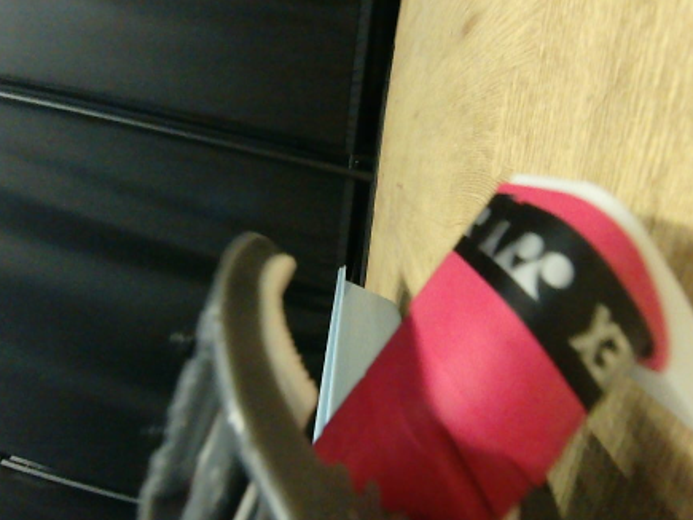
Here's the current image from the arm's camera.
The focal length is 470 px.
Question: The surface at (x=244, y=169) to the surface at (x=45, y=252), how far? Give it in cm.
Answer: 34.9 cm.

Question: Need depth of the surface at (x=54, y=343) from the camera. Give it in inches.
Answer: 30.9 in.

